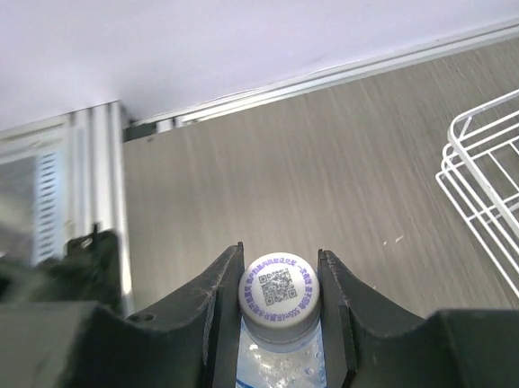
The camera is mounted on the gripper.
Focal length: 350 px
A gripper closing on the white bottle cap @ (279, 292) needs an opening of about 27 millimetres.
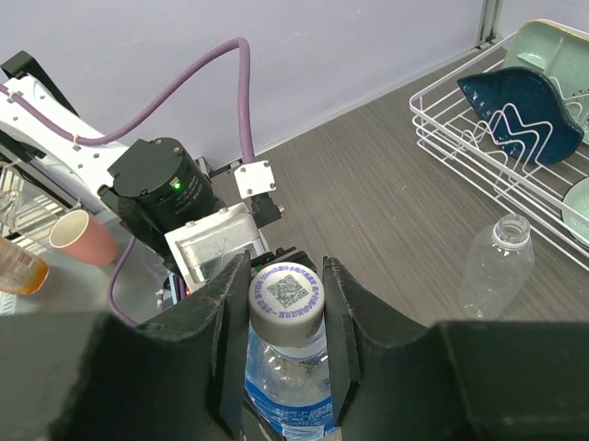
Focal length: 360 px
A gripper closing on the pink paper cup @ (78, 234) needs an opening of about 79 millimetres.
